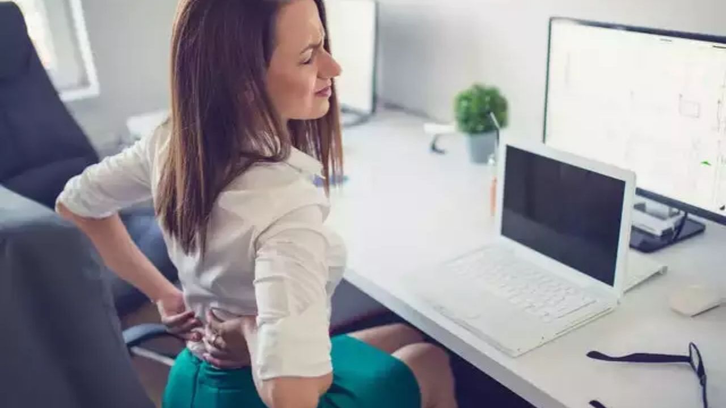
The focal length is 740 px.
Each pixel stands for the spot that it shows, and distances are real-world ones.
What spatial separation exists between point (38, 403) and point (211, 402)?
279 mm

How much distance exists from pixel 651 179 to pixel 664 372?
455 millimetres

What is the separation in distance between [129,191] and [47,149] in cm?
87

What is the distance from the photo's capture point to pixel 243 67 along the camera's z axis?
93cm

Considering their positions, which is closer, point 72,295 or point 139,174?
point 72,295

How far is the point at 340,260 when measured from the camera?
1075mm

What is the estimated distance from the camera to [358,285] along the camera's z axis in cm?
135

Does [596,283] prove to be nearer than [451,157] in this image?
Yes

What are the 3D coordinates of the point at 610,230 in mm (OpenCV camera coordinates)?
(387, 42, 1164)

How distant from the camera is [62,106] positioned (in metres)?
2.04

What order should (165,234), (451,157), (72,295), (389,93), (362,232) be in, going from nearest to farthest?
1. (72,295)
2. (165,234)
3. (362,232)
4. (451,157)
5. (389,93)

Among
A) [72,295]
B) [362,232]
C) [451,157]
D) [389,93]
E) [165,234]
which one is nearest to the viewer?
[72,295]

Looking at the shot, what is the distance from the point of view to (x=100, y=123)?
249cm

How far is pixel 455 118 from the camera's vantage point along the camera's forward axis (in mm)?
1824

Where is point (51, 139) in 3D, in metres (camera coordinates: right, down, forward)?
(-0.84, -0.17, 2.00)

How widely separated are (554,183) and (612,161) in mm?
249

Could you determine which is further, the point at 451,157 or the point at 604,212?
the point at 451,157

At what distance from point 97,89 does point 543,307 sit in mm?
1812

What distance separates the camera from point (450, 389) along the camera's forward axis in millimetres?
1328

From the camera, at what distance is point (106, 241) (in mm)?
1366

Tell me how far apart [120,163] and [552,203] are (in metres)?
0.73

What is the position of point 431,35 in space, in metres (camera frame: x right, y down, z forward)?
(0.20, -0.48, 2.12)

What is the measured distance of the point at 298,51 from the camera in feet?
3.21
